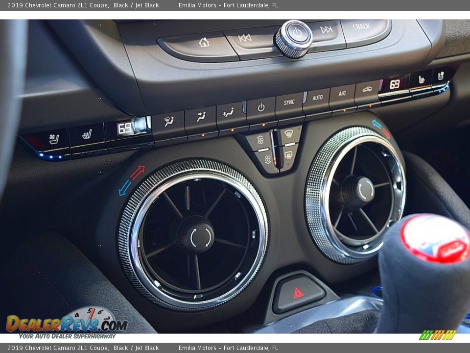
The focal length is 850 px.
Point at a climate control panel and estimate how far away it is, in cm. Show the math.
Location: (238, 122)
Opposite edges: (35, 151), (446, 87)
Apparent size = sqrt((446 - 35)**2 + (151 - 87)**2) = 416 px
Actual size ~ 30.1 cm
Distance from the camera = focal length * actual size / apparent size = 850 * 30.1 / 416 = 61.5 cm
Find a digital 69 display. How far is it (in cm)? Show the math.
Location: (128, 128)
Opposite edges: (105, 132), (151, 123)
Apparent size = sqrt((151 - 105)**2 + (132 - 123)**2) = 47 px
Actual size ~ 3.1 cm
Distance from the camera = focal length * actual size / apparent size = 850 * 3.1 / 47 = 56.1 cm
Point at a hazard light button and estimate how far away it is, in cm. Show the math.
Location: (295, 293)
Opposite edges: (273, 301), (319, 286)
Apparent size = sqrt((319 - 273)**2 + (301 - 286)**2) = 48 px
Actual size ~ 3.8 cm
Distance from the camera = focal length * actual size / apparent size = 850 * 3.8 / 48 = 67.3 cm
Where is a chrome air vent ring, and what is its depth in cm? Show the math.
Location: (193, 236)
Opposite edges: (141, 293), (244, 177)
Apparent size = sqrt((244 - 141)**2 + (293 - 177)**2) = 155 px
Actual size ~ 11.5 cm
Distance from the camera = focal length * actual size / apparent size = 850 * 11.5 / 155 = 63.1 cm
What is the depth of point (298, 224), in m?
0.666
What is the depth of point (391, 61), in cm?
62.3
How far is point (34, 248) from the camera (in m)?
0.629
